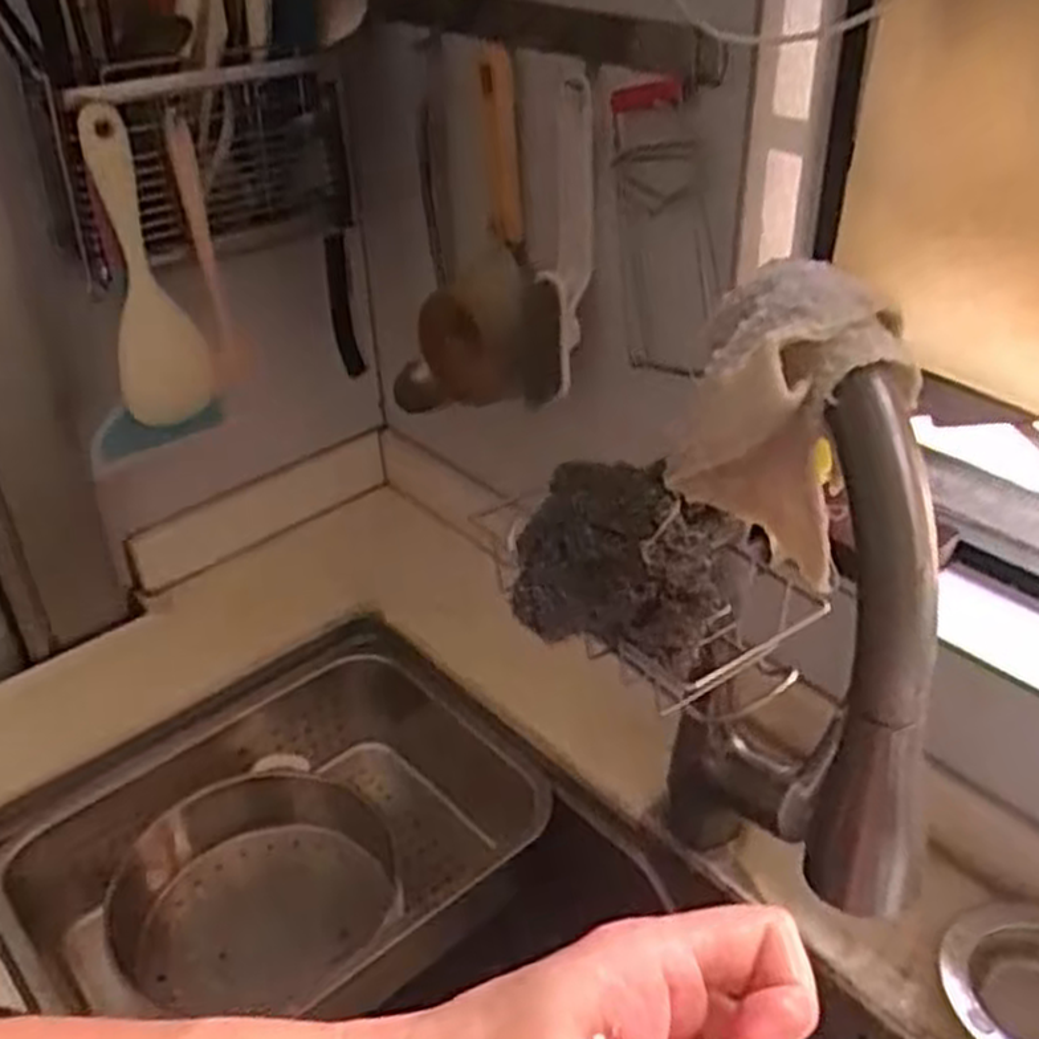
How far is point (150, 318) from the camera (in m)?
0.734
